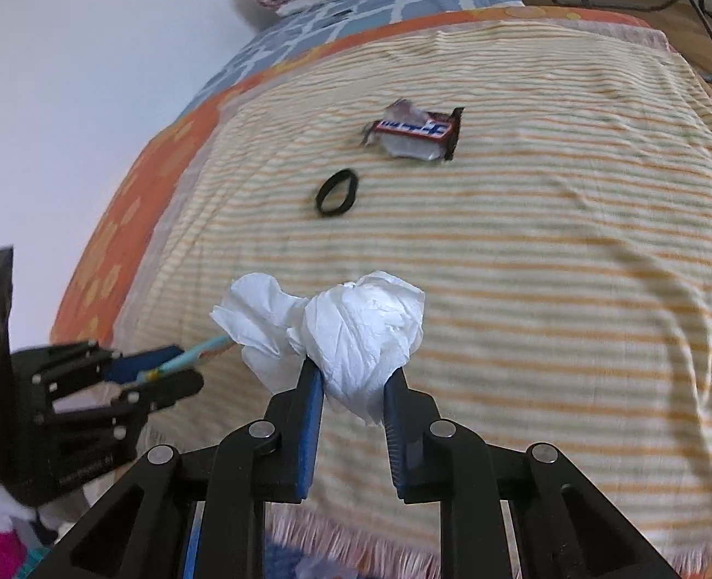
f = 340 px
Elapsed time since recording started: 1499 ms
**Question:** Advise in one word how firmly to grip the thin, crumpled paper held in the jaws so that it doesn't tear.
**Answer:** Gently

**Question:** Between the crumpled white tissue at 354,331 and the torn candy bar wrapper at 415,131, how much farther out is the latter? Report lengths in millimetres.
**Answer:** 98 mm.

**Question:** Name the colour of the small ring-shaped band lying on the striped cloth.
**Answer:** Black

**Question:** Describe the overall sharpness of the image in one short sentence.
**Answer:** The image is somewhat soft and grainy, with fine detail slightly smeared.

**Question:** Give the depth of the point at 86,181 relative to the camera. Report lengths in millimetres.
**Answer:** 642 mm.

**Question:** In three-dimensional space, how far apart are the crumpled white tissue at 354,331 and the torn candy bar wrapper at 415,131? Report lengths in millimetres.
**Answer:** 165 mm.

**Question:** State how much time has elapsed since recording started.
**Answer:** 1499 ms have elapsed since recording started.

